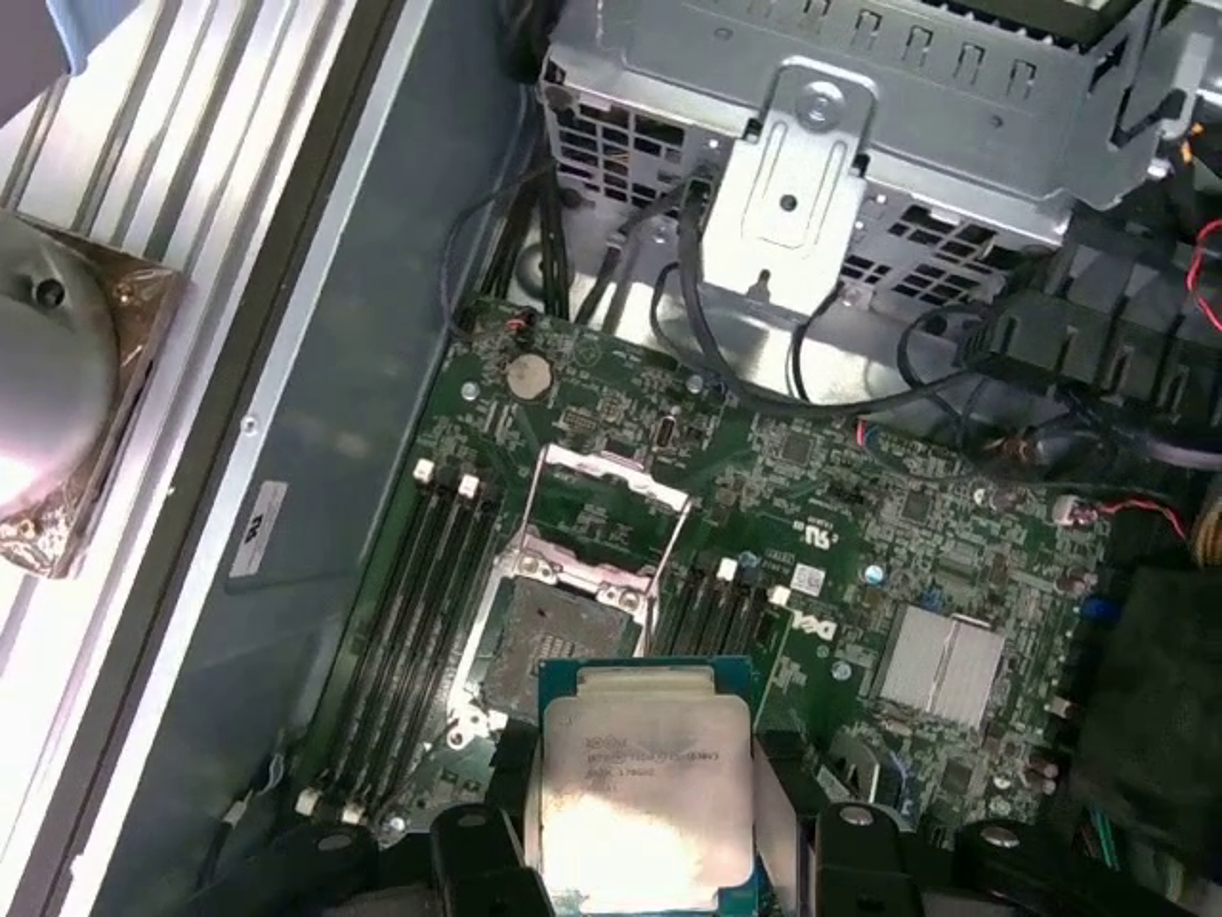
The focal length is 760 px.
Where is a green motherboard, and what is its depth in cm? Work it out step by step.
Location: (902, 606)
Edge pixels: (378, 541), (1056, 774)
Size in pixels = sqrt((1056 - 378)^2 + (774 - 541)^2) = 717 px
Actual size: about 30.7 cm
Depth = focal length * actual size / size in pixels = 760 * 30.7 / 717 = 32.5 cm
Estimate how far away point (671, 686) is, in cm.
16.0
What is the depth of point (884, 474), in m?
0.335
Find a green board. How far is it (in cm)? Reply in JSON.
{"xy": [863, 545], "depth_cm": 33.2}
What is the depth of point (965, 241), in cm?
28.0
